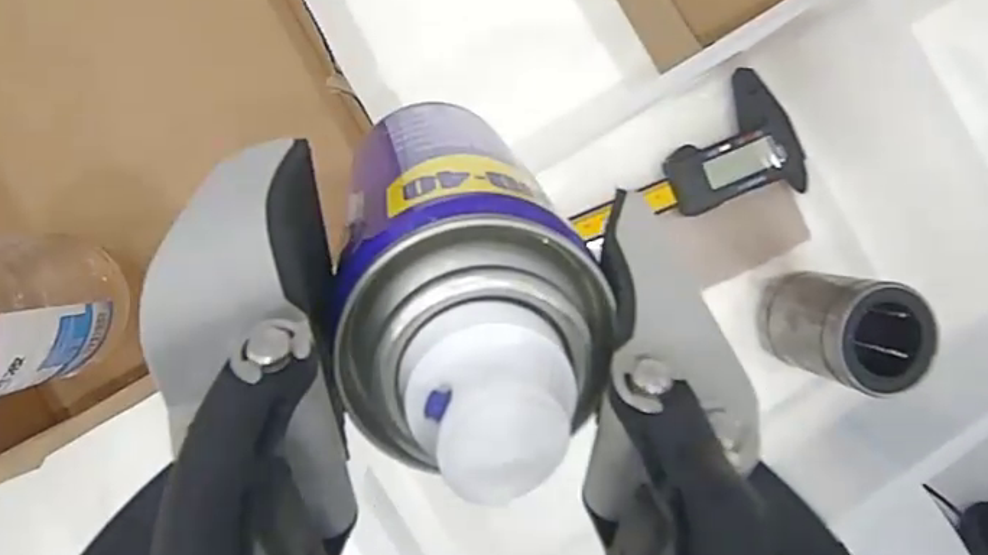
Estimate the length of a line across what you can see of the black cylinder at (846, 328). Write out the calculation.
Physical span: about 4.8 cm
Endpoints: (839, 383), (853, 277)
Span in pixels = sqrt((853 - 839)^2 + (383 - 277)^2) = 107 px
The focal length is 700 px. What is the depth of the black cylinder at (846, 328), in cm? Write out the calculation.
Distance from the camera = focal length * physical span / span in pixels = 700 * 4.8 / 107 = 31.4 cm
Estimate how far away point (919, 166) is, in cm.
31.7
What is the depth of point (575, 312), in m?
0.107
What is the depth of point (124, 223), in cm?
34.3
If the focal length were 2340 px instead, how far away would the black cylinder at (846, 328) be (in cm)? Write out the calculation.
Distance from the camera = focal length * physical span / span in pixels = 2340 * 4.8 / 107 = 105.0 cm
